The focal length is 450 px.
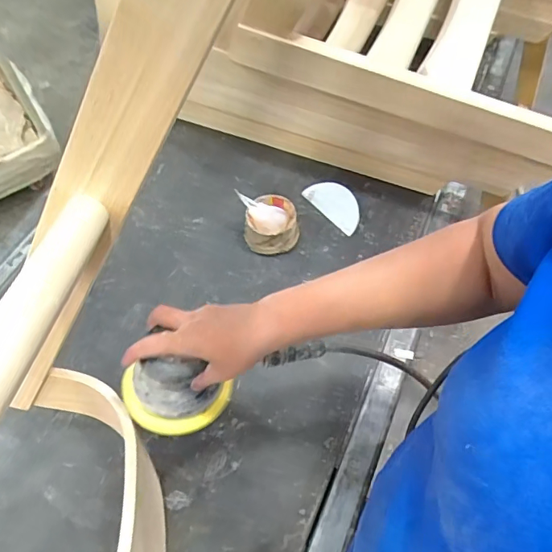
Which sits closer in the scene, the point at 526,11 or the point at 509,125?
the point at 509,125

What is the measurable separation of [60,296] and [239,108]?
2.141 feet

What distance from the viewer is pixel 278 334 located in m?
0.41

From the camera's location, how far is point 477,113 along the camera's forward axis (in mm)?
642

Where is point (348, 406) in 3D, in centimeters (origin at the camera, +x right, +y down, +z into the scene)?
(10.3, 18.5, 63.6)

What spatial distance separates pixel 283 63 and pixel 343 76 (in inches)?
3.88

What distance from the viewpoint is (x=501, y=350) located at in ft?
0.70

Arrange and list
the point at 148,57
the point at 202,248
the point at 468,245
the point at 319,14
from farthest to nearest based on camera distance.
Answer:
the point at 319,14 > the point at 202,248 > the point at 468,245 > the point at 148,57

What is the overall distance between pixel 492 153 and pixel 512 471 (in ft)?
1.99

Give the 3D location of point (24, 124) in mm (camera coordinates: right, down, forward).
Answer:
(-932, -562, 1665)

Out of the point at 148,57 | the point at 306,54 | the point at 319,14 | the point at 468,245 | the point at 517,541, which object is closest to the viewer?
the point at 517,541

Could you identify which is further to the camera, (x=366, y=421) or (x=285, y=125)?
(x=285, y=125)

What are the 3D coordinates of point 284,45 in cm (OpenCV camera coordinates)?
(1.3, -34.9, 67.9)

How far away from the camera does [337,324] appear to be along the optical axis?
16.09 inches

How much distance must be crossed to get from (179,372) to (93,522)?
28.3 cm

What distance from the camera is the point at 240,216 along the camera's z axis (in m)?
0.80

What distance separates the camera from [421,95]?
2.122 feet

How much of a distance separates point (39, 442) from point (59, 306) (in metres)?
0.44

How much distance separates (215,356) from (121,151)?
8.00 inches

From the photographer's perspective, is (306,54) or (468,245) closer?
(468,245)

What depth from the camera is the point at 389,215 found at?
800 mm

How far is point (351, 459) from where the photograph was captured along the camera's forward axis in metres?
0.61

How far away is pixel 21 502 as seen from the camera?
57.6 cm
